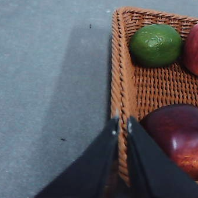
Query: How much jaw opening does the green round fruit at pixel x=156, y=44 require?
Result: I'd put it at 7.3 centimeters.
Query: Give the depth of the basket at pixel x=164, y=88 relative to the camera.
Result: Maybe 33.5 centimeters.
